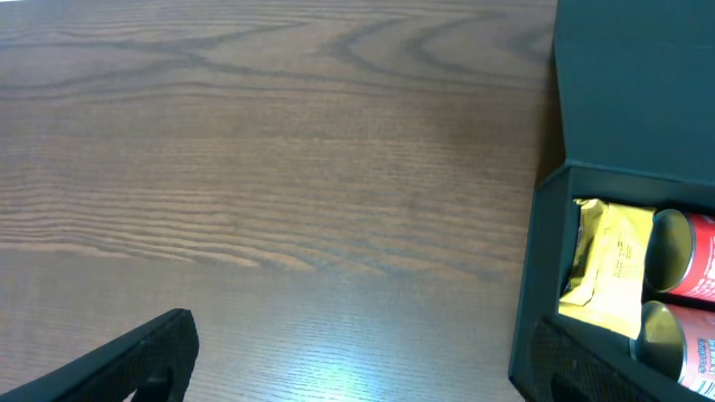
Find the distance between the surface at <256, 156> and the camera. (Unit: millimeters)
409mm
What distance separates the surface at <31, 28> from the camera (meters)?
0.505m
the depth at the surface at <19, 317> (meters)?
0.421m
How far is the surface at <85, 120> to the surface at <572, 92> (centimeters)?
55.8cm
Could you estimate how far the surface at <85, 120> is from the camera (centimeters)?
45.9cm
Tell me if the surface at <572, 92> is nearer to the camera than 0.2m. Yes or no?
no
